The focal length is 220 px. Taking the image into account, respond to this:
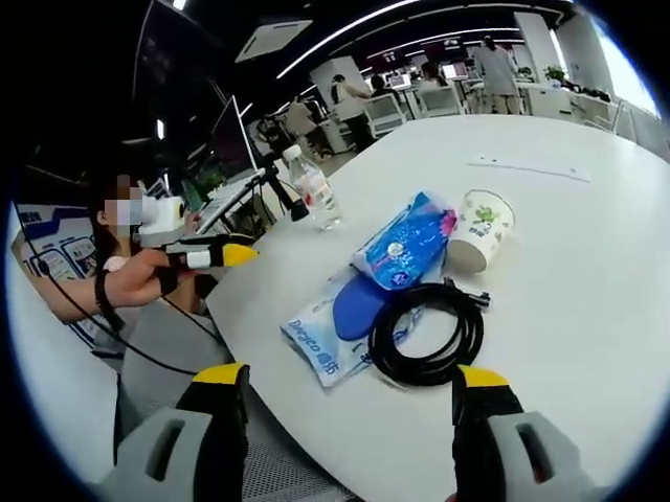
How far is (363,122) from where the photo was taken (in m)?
2.678

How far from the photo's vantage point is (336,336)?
24.6 cm

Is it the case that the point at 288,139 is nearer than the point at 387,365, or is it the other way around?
the point at 387,365

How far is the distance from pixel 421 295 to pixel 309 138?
4320 millimetres

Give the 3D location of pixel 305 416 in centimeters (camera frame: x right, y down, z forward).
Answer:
(-4.2, 16.3, 19.1)

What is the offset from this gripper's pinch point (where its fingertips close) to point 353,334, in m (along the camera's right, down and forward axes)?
(-0.002, 0.022, 0.106)

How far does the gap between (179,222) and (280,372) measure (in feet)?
0.823

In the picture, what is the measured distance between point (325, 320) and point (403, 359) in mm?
115

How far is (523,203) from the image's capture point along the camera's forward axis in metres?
0.258

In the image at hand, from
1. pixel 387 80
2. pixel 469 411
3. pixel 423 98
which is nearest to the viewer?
pixel 469 411

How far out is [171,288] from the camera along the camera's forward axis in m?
0.263

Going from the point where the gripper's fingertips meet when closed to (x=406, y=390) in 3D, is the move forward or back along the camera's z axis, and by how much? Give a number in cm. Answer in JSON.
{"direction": "forward", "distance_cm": 4.6}

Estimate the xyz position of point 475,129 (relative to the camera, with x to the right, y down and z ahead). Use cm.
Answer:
(44.4, -45.6, 55.2)

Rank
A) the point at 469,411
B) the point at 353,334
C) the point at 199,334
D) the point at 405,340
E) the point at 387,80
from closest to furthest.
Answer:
1. the point at 469,411
2. the point at 405,340
3. the point at 353,334
4. the point at 199,334
5. the point at 387,80

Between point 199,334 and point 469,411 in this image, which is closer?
point 469,411

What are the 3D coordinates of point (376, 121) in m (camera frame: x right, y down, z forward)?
(0.404, -1.823, 2.411)

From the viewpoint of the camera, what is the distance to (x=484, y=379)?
79 millimetres

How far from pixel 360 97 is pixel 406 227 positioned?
316.9 cm

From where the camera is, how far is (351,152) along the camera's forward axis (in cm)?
360.2

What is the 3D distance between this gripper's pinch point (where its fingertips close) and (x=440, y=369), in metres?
0.087

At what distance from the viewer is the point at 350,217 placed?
0.442 metres

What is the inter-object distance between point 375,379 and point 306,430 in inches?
3.67

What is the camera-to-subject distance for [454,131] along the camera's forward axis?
1.968 ft

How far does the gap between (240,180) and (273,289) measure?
18.04 inches

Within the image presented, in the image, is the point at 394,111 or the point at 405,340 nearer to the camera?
the point at 405,340

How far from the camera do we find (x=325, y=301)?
288 millimetres

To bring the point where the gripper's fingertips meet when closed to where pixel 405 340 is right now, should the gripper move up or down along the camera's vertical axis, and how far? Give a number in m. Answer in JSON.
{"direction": "down", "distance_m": 0.024}
